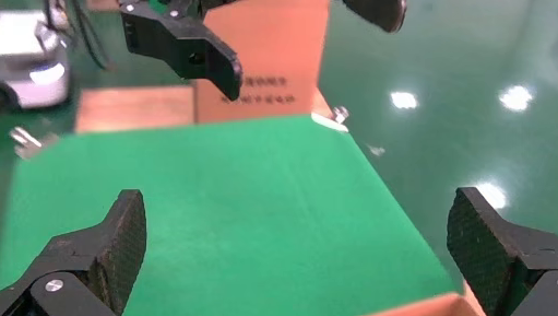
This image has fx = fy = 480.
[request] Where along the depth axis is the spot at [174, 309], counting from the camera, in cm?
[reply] 56.7 cm.
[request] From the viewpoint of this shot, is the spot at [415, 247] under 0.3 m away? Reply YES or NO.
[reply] NO.
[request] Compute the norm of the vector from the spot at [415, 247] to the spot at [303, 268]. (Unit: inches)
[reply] 6.8 in.
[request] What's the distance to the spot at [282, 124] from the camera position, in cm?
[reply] 91.5 cm.
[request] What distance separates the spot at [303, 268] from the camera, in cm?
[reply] 63.8 cm.
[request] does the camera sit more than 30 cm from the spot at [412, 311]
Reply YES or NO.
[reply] YES.
